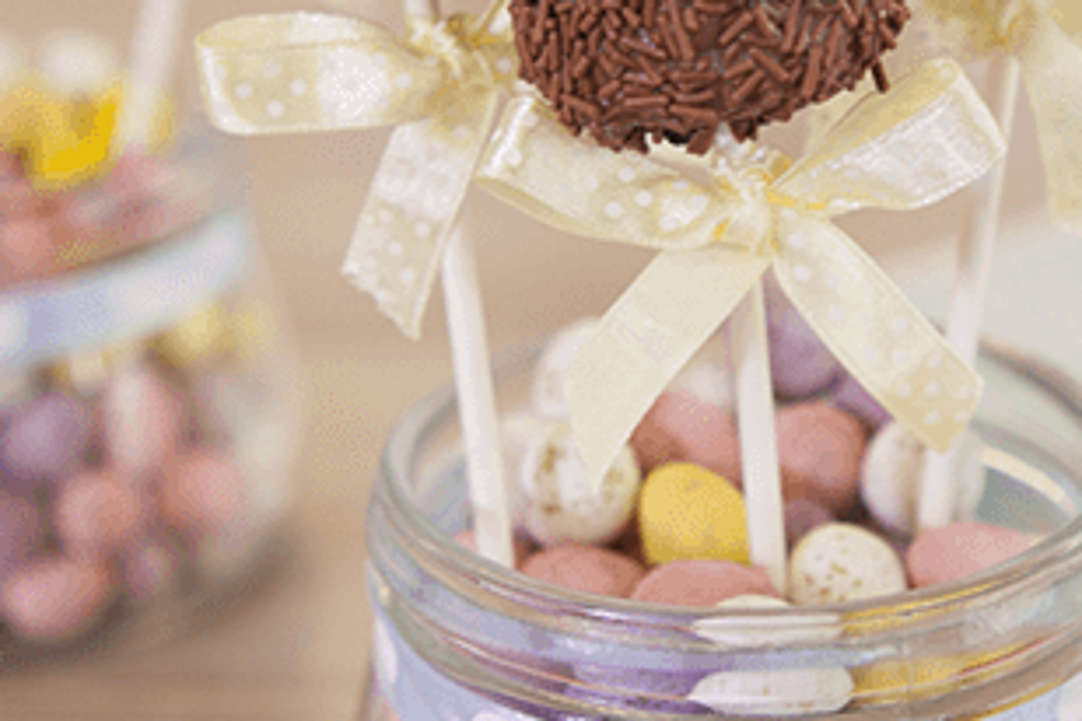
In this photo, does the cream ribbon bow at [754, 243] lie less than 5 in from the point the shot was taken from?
no
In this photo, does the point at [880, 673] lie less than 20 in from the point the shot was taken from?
yes
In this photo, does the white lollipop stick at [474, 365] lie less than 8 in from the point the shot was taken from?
no
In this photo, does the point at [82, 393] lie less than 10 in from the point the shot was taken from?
no
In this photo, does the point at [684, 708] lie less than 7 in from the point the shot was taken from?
no
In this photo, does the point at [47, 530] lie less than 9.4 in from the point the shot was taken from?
no
